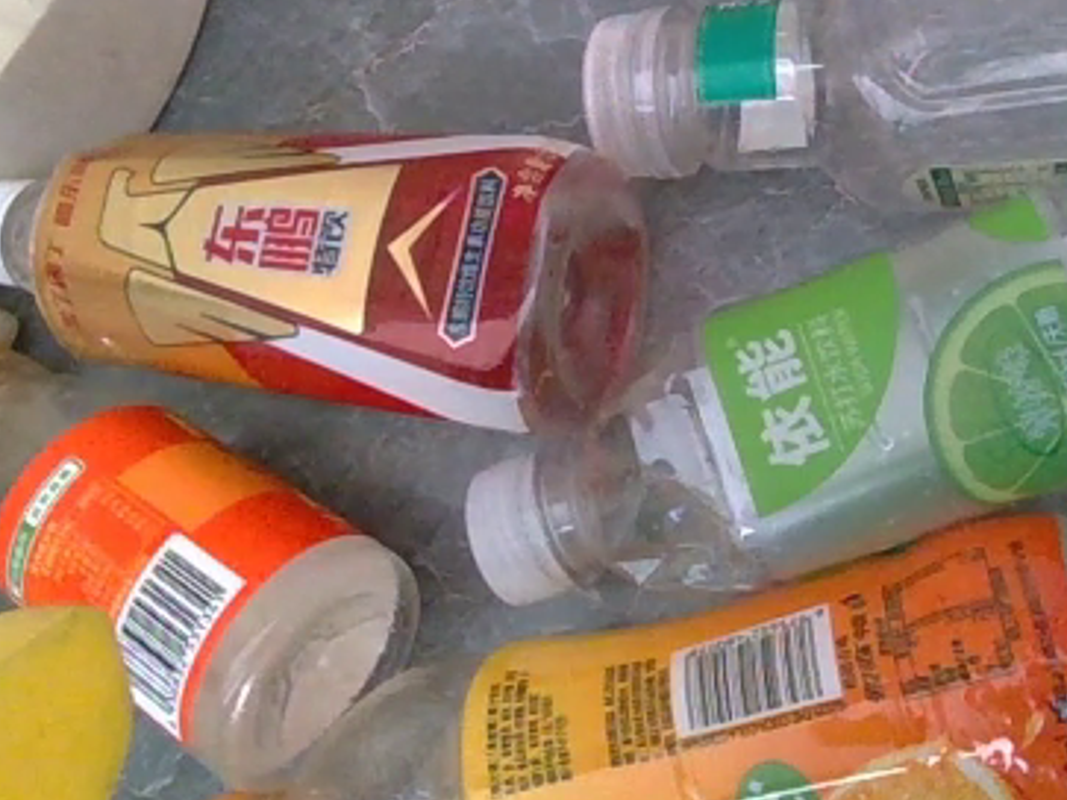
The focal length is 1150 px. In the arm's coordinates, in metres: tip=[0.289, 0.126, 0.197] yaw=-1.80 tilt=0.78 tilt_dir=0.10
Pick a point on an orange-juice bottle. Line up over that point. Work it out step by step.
Orange-juice bottle: at (906, 719)
Spot straight below the gripper: (911, 603)
Gap right in the picture ≈ -0.002 m
Gap up in the picture ≈ -0.019 m
Picture right, in the arm's axes = (cos(yaw), sin(yaw)) = (cos(-1.80), sin(-1.80)) = (-0.227, -0.974)
Picture up, in the arm's axes = (-sin(yaw), cos(yaw)) = (0.974, -0.227)
Move = gap right * picture right + gap up * picture up = -0.002 * (-0.227, -0.974) + (-0.019) * (0.974, -0.227) = (-0.018, 0.006) m
Target = tip + move = (0.289, 0.126) + (-0.018, 0.006) = (0.271, 0.132) m
Distance to move = sqrt((-0.018)^2 + 0.006^2) = 0.019 m
Already lined up (within 0.02 m)? 0.019 < 0.02, so yes
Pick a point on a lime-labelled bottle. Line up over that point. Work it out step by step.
Lime-labelled bottle: at (997, 360)
Spot straight below the gripper: (911, 603)
Gap right in the picture ≈ 0.018 m
Gap up in the picture ≈ 0.044 m
Picture right, in the arm's axes = (cos(yaw), sin(yaw)) = (cos(-1.80), sin(-1.80)) = (-0.227, -0.974)
Picture up, in the arm's axes = (-sin(yaw), cos(yaw)) = (0.974, -0.227)
Move = gap right * picture right + gap up * picture up = 0.018 * (-0.227, -0.974) + 0.044 * (0.974, -0.227) = (0.039, -0.028) m
Target = tip + move = (0.289, 0.126) + (0.039, -0.028) = (0.328, 0.098) m
Distance to move = sqrt(0.039^2 + (-0.028)^2) = 0.048 m
Already lined up (within 0.02 m)? 0.048 >= 0.02, so no
